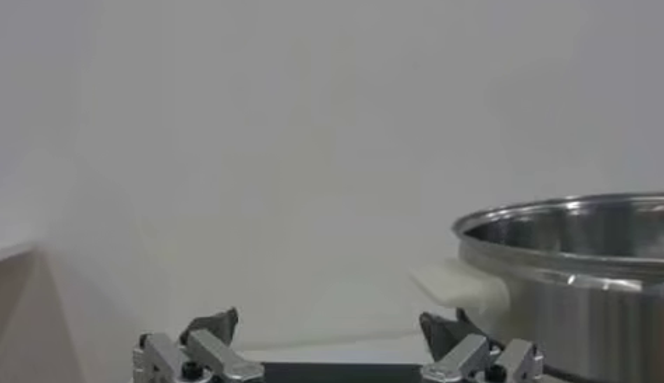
Input: What distance separates point (362, 89) from the camera?
[1] 47.1 in
[2] 26.9 in
Output: 2
Input: Estimate the real-world distance between point (100, 84) and point (556, 352).
[1] 48.0 in
[2] 26.4 in
Output: 2
Input: Relative to the camera, is point (547, 133) farther off than point (635, 272)?
[1] Yes
[2] No
Output: 1
